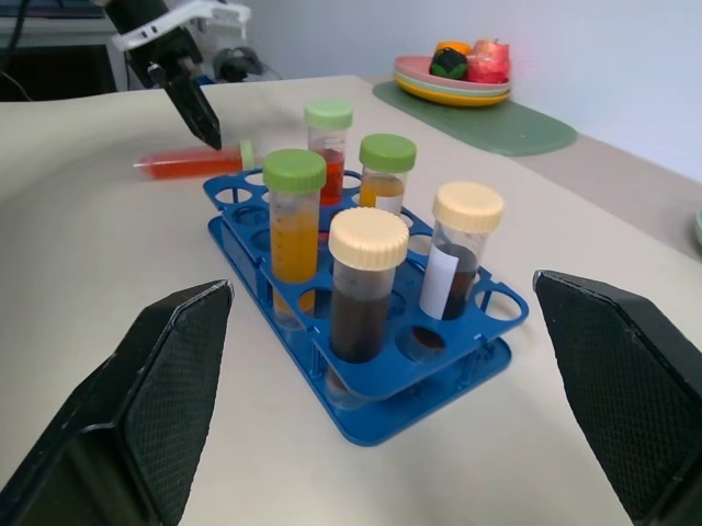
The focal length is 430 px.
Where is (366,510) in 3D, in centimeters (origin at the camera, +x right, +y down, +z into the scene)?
(0.8, 11.9, 20.6)

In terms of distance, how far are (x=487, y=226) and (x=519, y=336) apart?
0.128m

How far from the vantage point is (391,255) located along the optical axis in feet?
0.598

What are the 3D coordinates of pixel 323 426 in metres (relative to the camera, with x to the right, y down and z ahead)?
(-0.014, 0.091, 0.239)

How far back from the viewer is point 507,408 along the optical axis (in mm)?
259

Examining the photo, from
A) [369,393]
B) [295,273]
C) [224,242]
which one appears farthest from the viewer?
[224,242]

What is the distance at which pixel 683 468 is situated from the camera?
0.060 m

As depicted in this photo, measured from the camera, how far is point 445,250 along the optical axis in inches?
8.98

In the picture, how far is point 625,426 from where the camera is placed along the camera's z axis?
7.0 centimetres

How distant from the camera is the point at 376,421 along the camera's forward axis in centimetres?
24.1

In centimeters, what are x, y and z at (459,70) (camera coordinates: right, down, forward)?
(17.6, -30.8, 69.2)

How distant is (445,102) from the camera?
0.684 metres

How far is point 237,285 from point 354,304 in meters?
0.150

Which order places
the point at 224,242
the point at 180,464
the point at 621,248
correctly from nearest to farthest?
the point at 180,464
the point at 224,242
the point at 621,248

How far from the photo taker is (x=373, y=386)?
0.697 feet

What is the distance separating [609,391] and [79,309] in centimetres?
31.3

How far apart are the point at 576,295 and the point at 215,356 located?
2.89 inches

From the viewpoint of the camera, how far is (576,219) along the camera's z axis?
44.8 centimetres

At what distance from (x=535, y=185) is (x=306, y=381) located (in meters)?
0.380

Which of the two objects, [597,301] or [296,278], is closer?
[597,301]

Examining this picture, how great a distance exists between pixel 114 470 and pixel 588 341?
0.265ft

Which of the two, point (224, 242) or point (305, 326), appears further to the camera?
point (224, 242)

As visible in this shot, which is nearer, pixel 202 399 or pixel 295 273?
pixel 202 399
